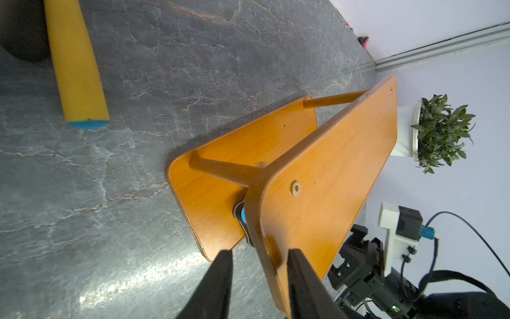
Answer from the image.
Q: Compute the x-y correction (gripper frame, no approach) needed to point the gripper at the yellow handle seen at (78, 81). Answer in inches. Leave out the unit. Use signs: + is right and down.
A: (-4.9, -3.0)
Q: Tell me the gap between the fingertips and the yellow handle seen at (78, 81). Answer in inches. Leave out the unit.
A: 6.4
